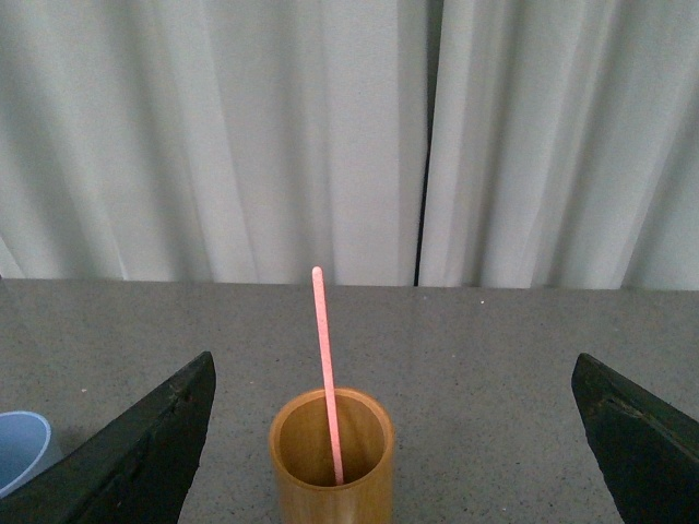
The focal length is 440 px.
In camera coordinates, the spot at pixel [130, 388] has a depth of 494mm.
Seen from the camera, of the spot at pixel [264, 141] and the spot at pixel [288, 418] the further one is the spot at pixel [264, 141].
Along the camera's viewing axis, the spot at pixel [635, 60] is 523mm out.
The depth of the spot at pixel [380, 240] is 637mm.
